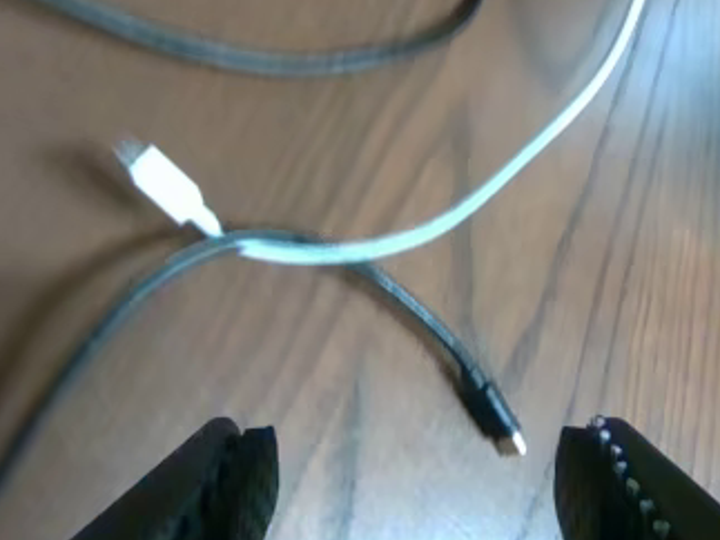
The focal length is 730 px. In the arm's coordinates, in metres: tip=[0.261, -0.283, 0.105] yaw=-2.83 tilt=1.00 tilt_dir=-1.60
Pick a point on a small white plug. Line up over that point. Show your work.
Small white plug: pixel (159, 179)
Going straight down, the gripper lands at: (206, 507)
Offset right in the picture ≈ -0.026 m
Offset up in the picture ≈ 0.088 m
Picture right, in the arm's axes = (cos(yaw), sin(yaw)) = (cos(-2.83), sin(-2.83)) = (-0.952, -0.307)
Picture up, in the arm's axes = (-sin(yaw), cos(yaw)) = (0.307, -0.952)
Move = offset right * picture right + offset up * picture up = -0.026 * (-0.952, -0.307) + 0.088 * (0.307, -0.952) = (0.052, -0.076) m
New position = tip + move = (0.261, -0.283) + (0.052, -0.076) = (0.313, -0.359) m
Distance to move = sqrt(0.052^2 + (-0.076)^2) = 0.092 m
Lined up before moving (within 0.02 m)? 0.092 >= 0.02, so no
